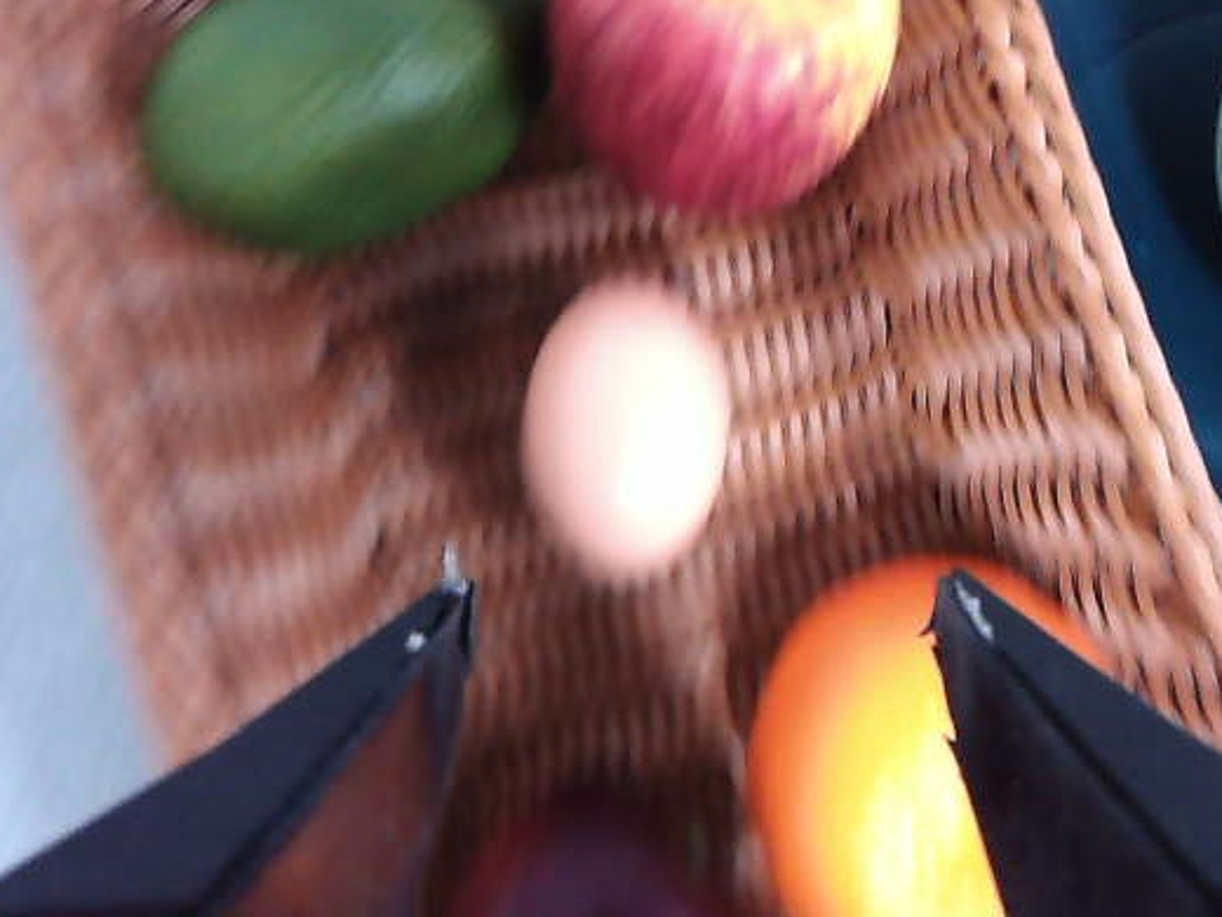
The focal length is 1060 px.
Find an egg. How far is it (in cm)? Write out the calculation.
Pixel: (626, 400)
Edges: (608, 579), (641, 282)
Size in pixels = sqrt((641 - 608)^2 + (579 - 282)^2) = 299 px
Real size: about 6.3 cm
Distance from the camera = focal length * real size / size in pixels = 1060 * 6.3 / 299 = 22.3 cm
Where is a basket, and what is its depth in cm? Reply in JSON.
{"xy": [297, 424], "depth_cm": 23.2}
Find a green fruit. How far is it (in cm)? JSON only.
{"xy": [348, 92], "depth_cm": 20.0}
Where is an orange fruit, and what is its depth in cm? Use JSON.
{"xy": [861, 810], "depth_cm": 19.1}
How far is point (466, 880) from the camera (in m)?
0.202
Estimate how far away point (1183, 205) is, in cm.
27.7
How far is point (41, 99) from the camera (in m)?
0.198
